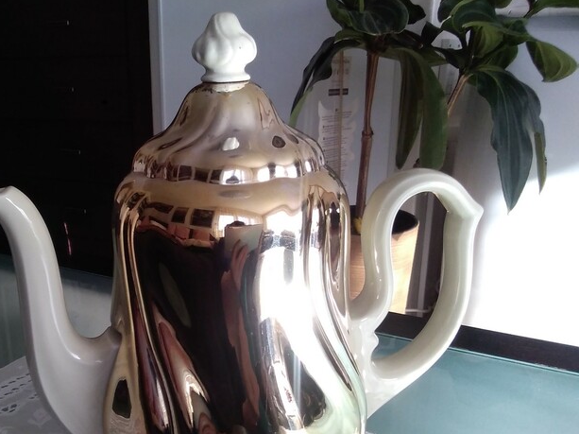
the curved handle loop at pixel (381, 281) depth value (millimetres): 446
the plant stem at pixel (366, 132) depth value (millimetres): 818
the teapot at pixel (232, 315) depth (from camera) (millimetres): 393
